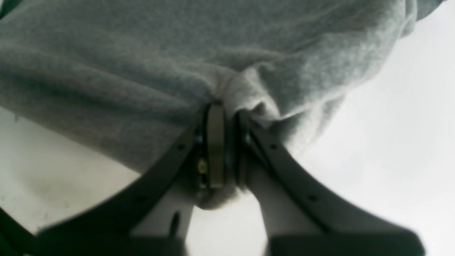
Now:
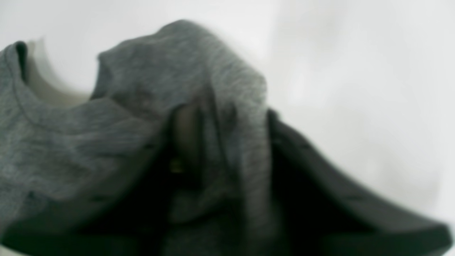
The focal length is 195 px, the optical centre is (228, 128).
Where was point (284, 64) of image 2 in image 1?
out of view
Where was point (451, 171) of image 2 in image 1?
out of view
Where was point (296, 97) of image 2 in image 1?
out of view
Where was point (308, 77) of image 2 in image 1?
out of view
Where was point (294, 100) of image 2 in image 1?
out of view
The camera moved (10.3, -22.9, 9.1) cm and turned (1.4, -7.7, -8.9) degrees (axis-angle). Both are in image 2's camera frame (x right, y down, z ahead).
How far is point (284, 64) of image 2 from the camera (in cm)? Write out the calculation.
In image 1: out of view, so can't triangulate
Depth ≈ 14.4 cm
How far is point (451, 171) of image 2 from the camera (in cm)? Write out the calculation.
In image 1: out of view, so can't triangulate
Depth ≈ 11.8 cm
